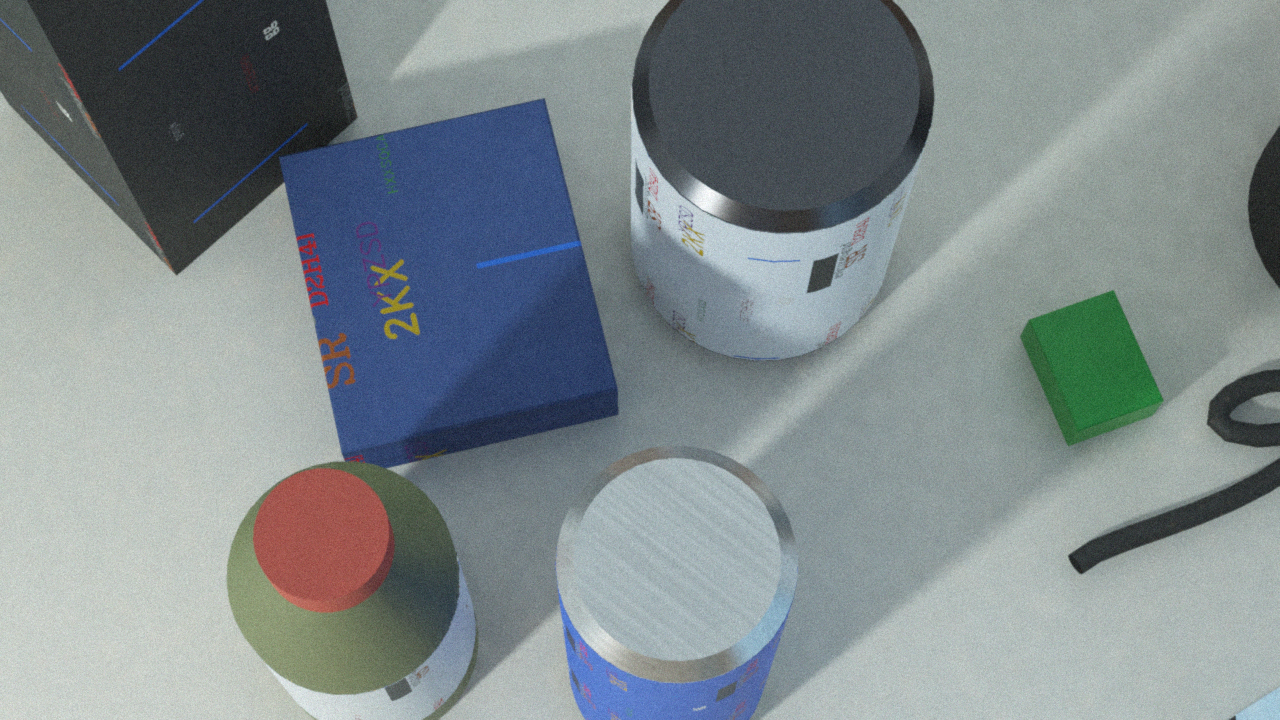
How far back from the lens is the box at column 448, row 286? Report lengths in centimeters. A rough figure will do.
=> Close to 64 centimeters.
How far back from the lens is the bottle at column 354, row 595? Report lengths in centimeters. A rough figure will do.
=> Close to 51 centimeters.
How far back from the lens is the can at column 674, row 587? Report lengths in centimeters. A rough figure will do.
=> Close to 50 centimeters.
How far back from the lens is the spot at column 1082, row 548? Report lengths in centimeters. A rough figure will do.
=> Close to 64 centimeters.
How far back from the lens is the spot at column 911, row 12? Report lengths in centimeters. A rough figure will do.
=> Close to 69 centimeters.
